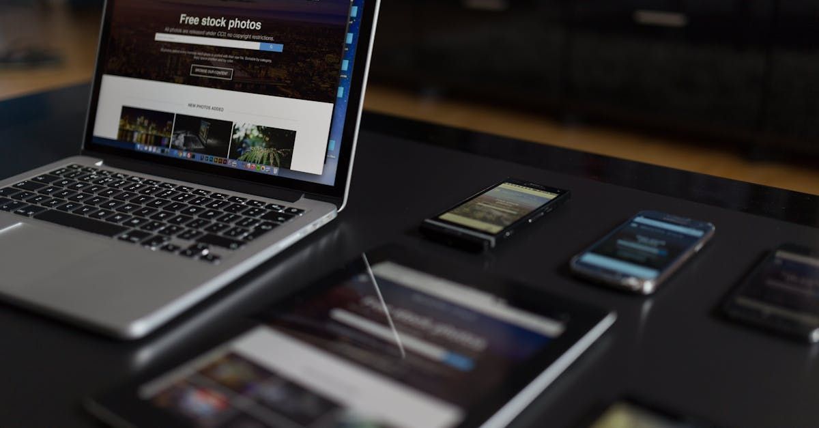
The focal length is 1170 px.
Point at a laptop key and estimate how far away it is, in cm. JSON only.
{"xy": [80, 223], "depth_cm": 104.7}
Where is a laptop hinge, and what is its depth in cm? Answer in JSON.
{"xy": [197, 178], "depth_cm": 115.6}
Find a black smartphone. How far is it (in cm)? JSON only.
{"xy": [493, 215], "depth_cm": 105.6}
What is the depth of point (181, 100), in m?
1.195
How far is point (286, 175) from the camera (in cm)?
111.4
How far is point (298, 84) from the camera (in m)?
1.124
